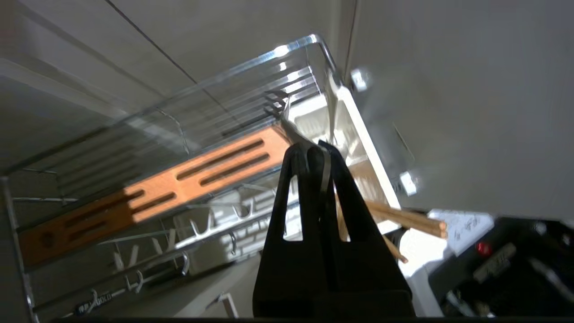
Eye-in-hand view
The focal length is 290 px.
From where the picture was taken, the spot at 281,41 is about 51.0 cm away.
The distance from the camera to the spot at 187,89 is 51.3 cm.
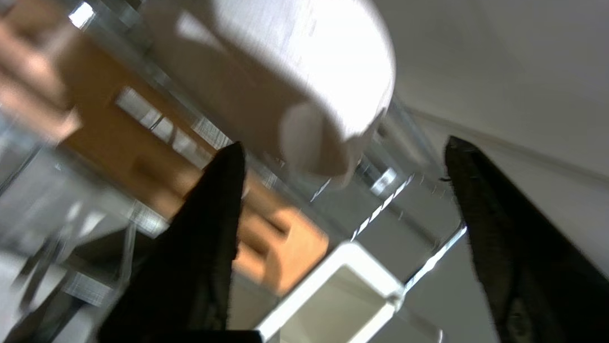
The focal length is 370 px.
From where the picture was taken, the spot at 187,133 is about 17.7 cm away.
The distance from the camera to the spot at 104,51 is 16.0 cm.
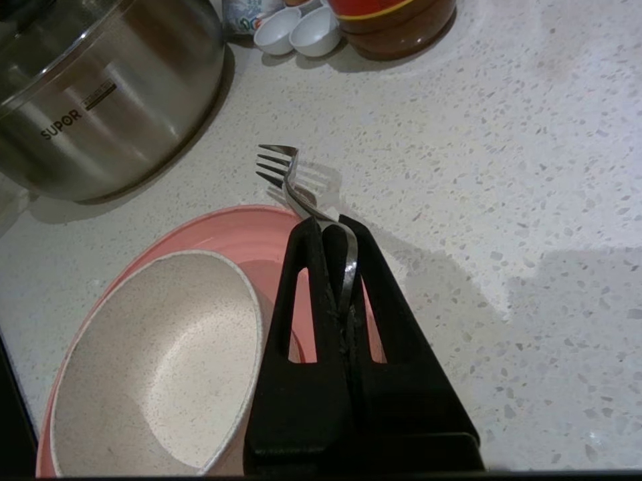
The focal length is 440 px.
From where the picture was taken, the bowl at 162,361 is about 23.7 cm away.
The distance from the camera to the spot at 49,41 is 37.7 cm.
